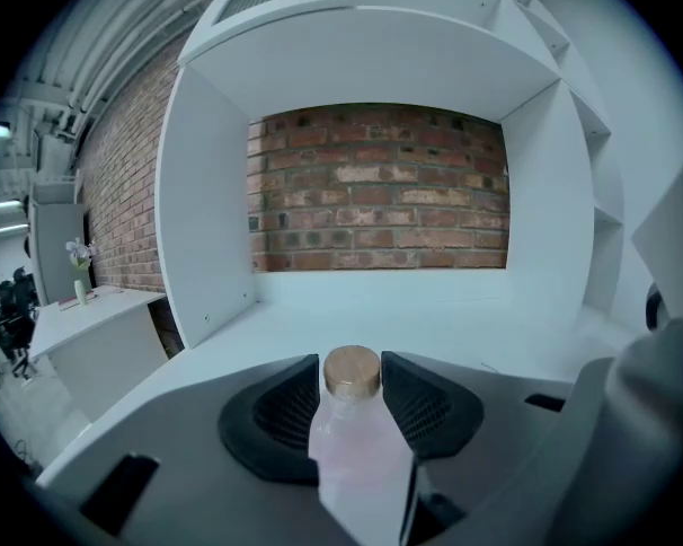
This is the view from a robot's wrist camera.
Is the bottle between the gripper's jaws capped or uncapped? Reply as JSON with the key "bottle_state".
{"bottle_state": "capped"}
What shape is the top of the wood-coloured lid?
Round
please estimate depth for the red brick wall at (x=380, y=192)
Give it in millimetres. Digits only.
420
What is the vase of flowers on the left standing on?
A white table or counter
